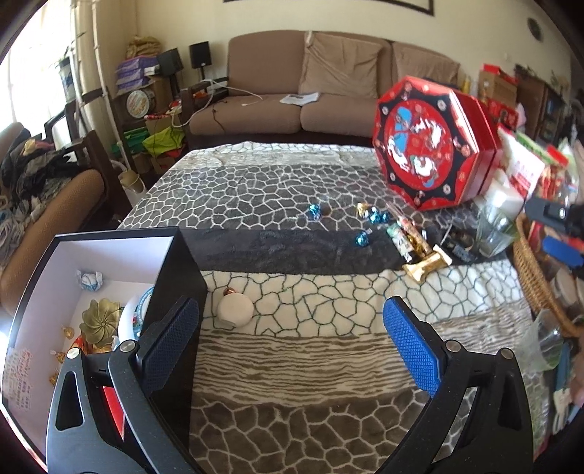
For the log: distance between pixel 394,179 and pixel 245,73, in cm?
143.1cm
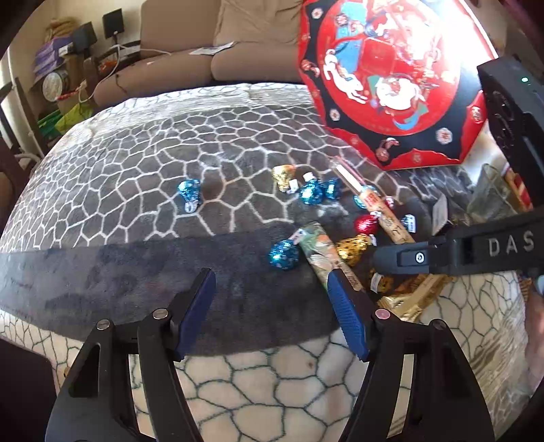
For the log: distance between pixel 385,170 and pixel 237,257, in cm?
19.9cm
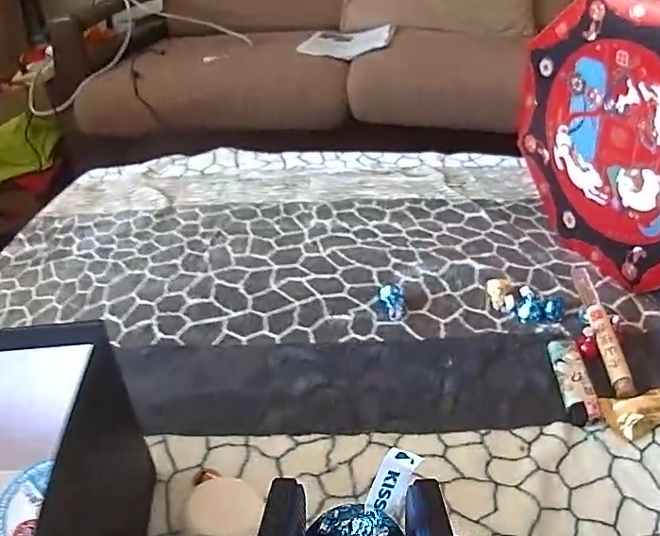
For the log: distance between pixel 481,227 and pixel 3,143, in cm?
126.4cm
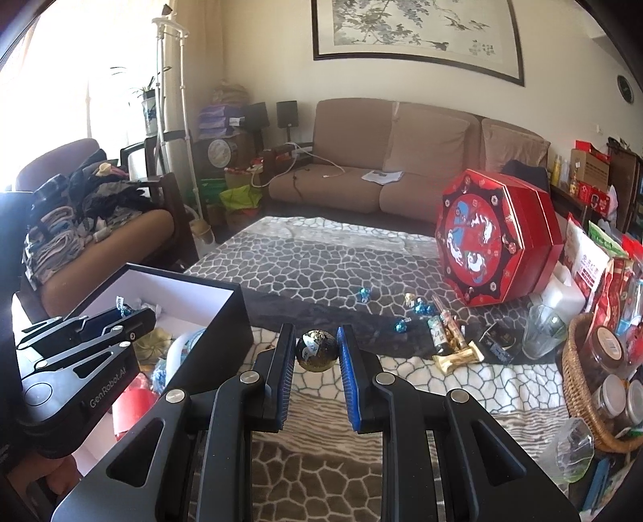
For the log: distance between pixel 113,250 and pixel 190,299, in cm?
63.6cm
